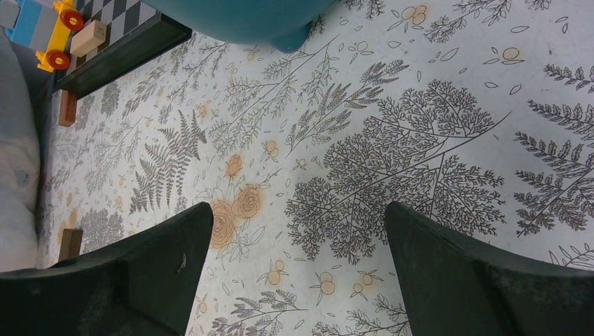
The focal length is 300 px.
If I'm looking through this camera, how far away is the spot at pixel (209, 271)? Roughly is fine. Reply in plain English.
The range from the camera to the spot at pixel (209, 271) is 28 centimeters.
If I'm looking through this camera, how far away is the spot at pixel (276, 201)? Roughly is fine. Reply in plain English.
The range from the camera to the spot at pixel (276, 201) is 25 centimeters.
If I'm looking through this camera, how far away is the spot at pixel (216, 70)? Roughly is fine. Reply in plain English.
The range from the camera to the spot at pixel (216, 70) is 32 centimeters.
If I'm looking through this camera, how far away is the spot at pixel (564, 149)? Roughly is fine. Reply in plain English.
The range from the camera to the spot at pixel (564, 149) is 15 centimeters.
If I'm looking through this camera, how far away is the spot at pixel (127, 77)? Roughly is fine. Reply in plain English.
The range from the camera to the spot at pixel (127, 77) is 43 centimeters.
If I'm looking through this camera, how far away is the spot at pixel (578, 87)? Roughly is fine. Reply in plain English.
The range from the camera to the spot at pixel (578, 87) is 15 centimeters.
